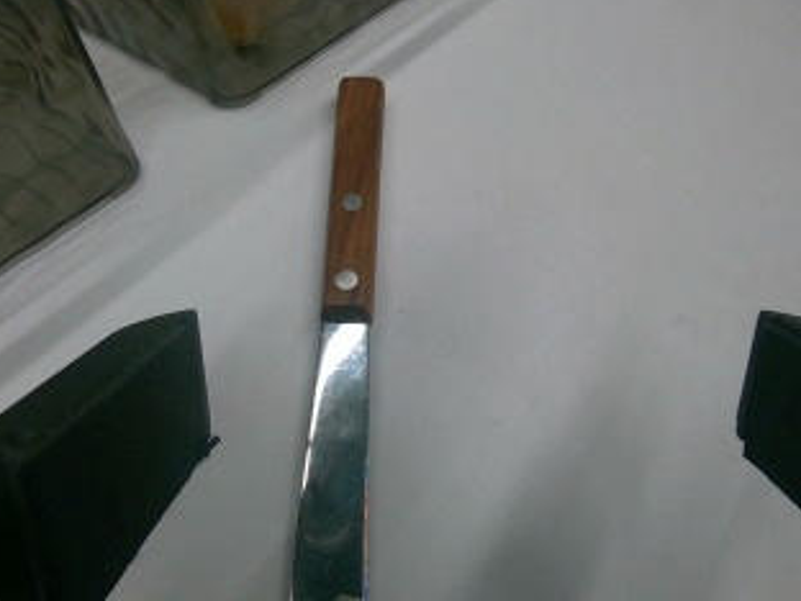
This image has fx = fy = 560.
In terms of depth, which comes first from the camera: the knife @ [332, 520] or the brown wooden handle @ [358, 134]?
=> The knife.
